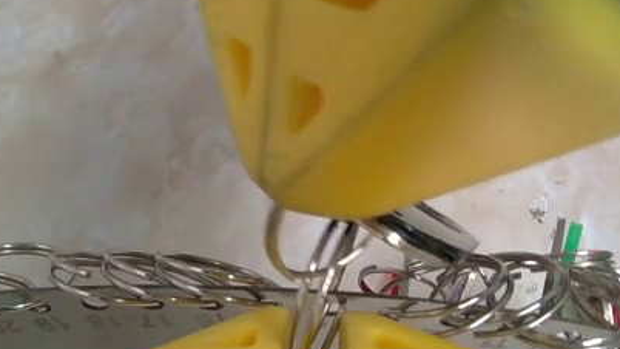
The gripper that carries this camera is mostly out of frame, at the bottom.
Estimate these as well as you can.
Robot self-check: advance 20 cm in gripper direction; still short of the small green tag near (x=569, y=237)? Answer yes or no.
no
Is the gripper currently to the right of the small green tag near (x=569, y=237), so that it must move left? Answer yes or no.
no
